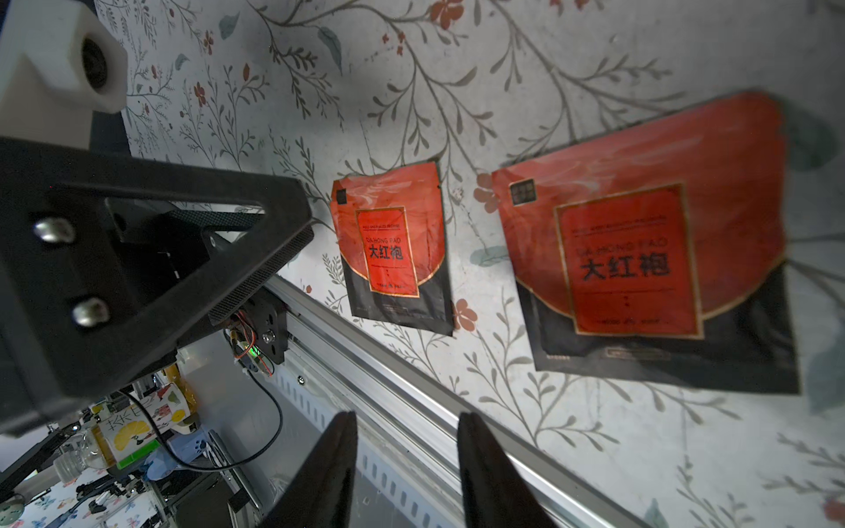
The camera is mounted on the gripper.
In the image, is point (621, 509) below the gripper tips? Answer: Yes.
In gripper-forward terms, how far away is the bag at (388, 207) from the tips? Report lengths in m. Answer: 0.099 m from the fingertips.
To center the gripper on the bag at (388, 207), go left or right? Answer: Pretty sure it's left.
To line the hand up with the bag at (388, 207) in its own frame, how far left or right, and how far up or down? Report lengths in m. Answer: It's 0.013 m left and 0.037 m up in the gripper's frame.
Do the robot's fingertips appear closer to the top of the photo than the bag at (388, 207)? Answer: No.
